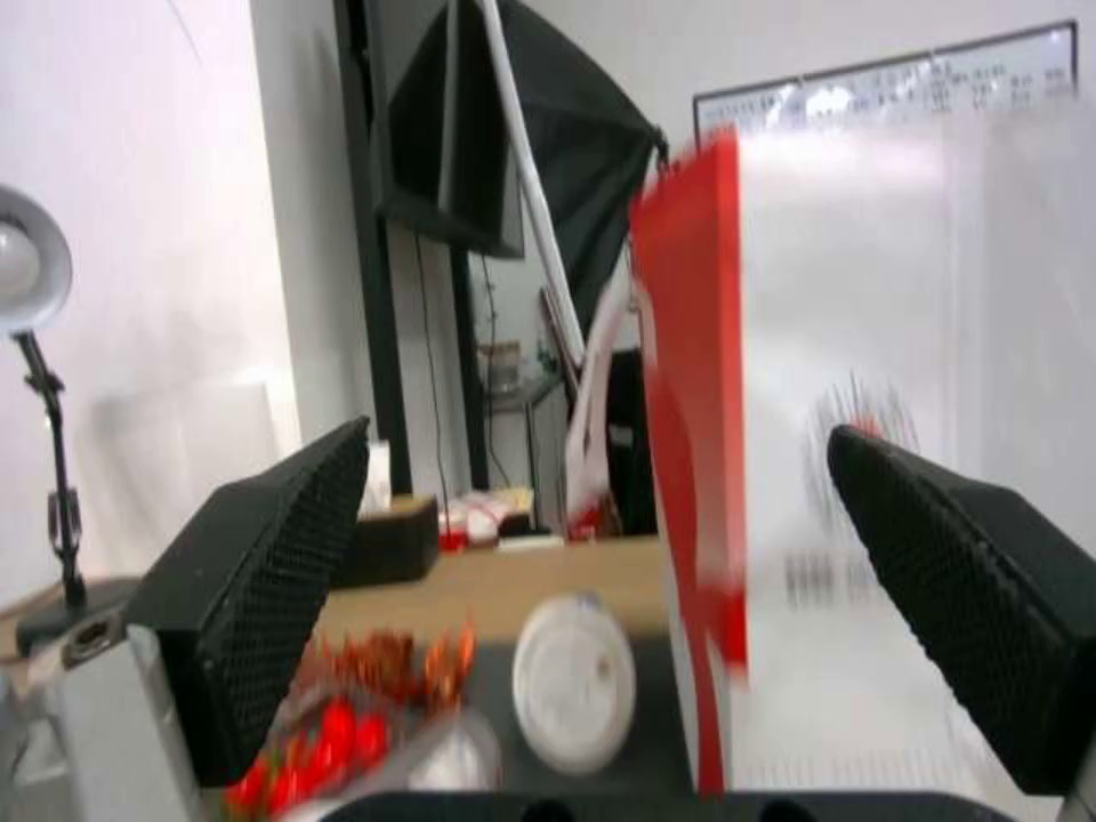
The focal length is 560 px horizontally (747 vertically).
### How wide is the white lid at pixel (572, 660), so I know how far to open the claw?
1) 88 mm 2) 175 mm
1

